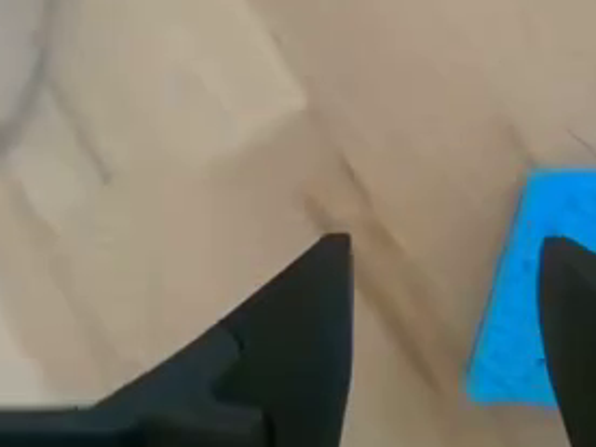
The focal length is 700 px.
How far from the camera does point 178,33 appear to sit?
22.0 cm

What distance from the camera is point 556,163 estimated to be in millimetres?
189

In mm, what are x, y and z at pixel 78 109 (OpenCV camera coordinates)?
(-69, -37, 231)

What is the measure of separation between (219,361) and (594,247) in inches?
5.48

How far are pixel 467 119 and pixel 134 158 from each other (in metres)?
0.10

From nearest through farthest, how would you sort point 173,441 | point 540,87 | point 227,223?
point 173,441, point 540,87, point 227,223

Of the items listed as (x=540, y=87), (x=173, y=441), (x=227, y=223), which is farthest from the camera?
(x=227, y=223)

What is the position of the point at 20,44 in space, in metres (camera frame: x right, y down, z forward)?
(-0.089, -0.059, 0.236)

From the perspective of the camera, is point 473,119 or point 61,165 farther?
point 61,165

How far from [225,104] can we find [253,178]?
2.4 cm

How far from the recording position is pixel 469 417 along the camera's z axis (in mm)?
201

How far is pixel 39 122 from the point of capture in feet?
0.77

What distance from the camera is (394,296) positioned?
20.5 cm

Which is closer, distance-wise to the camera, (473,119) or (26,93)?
(473,119)

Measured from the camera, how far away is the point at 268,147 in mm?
214

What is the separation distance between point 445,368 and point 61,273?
124 millimetres

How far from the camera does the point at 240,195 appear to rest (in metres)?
0.22

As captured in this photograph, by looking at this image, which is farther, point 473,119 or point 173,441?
point 473,119

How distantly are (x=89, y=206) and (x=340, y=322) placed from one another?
160 mm

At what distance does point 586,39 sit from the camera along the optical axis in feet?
0.60

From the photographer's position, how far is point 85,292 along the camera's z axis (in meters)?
0.23

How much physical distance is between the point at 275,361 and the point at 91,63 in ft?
0.60

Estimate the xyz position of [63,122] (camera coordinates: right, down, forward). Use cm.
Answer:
(-7.4, -3.3, 23.3)
